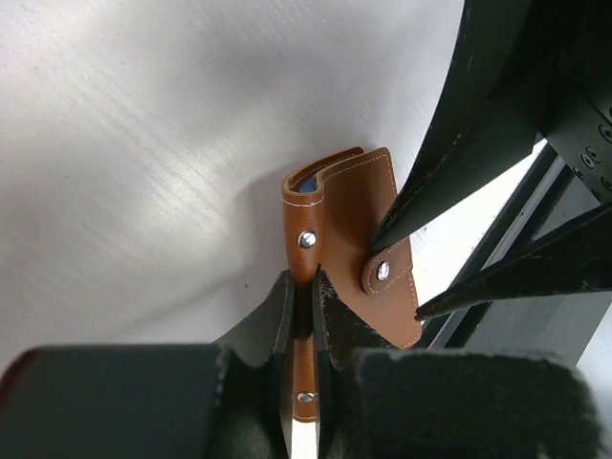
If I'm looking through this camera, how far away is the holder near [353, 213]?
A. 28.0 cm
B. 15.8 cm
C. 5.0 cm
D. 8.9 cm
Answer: B
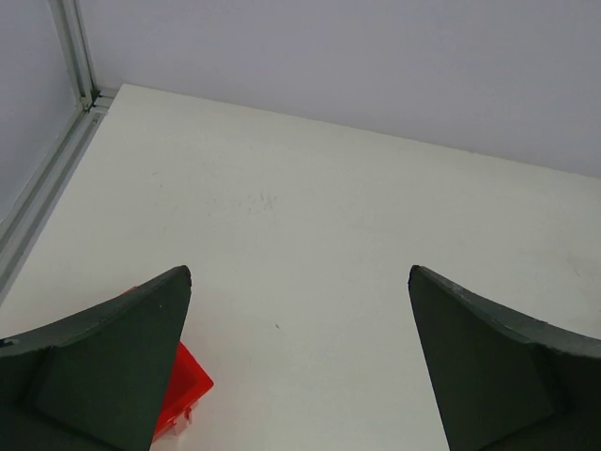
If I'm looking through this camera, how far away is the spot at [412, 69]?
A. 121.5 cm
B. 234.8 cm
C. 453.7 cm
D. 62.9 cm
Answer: D
